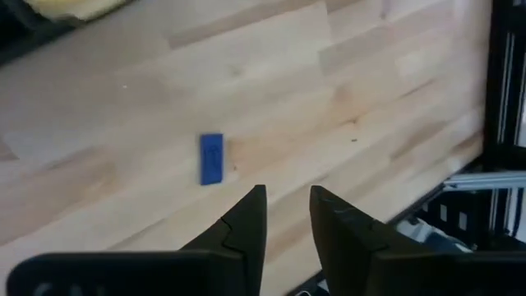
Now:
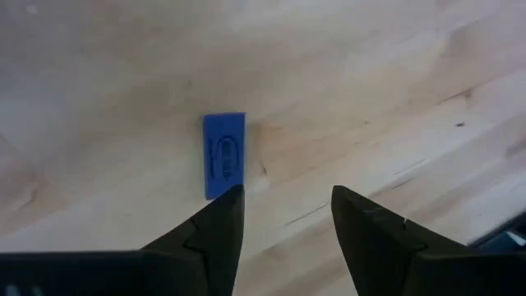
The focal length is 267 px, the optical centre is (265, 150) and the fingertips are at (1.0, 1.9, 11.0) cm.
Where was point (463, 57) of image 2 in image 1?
[346, 101]
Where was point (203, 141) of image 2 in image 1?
[200, 150]
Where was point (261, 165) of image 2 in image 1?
[233, 164]
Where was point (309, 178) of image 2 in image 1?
[263, 173]
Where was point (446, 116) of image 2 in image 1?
[343, 135]
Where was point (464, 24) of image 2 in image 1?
[343, 83]
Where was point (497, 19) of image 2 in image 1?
[362, 80]
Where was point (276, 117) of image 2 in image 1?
[240, 136]
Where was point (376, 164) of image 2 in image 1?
[304, 164]
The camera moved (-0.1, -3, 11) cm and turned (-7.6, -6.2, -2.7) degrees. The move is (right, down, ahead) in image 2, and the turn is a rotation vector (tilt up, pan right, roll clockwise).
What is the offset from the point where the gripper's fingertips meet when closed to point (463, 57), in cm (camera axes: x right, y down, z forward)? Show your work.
Match in image 1: (346, 101)
Lens distortion: small
Without the rotation = (346, 101) rotated by (7.6, 6.2, 2.7) degrees = (386, 65)
Shift in x = 386 - 463 = -77 px
Pixels from centre = 386 - 265 = 121 px
Depth = (focal length * move right - pixels from centre * move ahead) / shift = (267 * (-0.1) - 121 * 11) / (-77) = (-26.7 - 1331) / (-77) = -1357.7 / (-77) = 17.6 cm
Right of the camera: about 13.2 cm
Down from the camera: about -6.2 cm
Offset = (right, down, depth) - fingertips = (13.2, -6.2, 17.6) - (1.0, 1.9, 11.0) = (12.2, -8.1, 6.6) cm
If I closed now, would that point be between the fingertips? no
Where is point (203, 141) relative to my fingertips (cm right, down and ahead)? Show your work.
Match in image 1: (200, 150)
Lens distortion: small
Without the rotation = (200, 150) rotated by (7.6, 6.2, 2.7) degrees = (230, 112)
Shift in y = 112 - 141 = -29 px
Pixels from centre = 112 - 150 = -38 px
Depth = (focal length * move down - pixels from centre * move ahead) / shift = (267 * (-3) - (-38) * 11) / (-29) = (-801 - (-418)) / (-29) = -383 / (-29) = 13.2 cm
Right of the camera = (x - centre x) * depth / focal length = (203 - 265) * 13.2 / 267 = -3.1 cm
Down from the camera = (y - centre y) * depth / focal length = (141 - 150) * 13.2 / 267 = -0.4 cm
Offset = (right, down, depth) - fingertips = (-3.1, -0.4, 13.2) - (1.0, 1.9, 11.0) = (-4.1, -2.3, 2.2) cm
If I closed now, would that point be between the fingertips? no
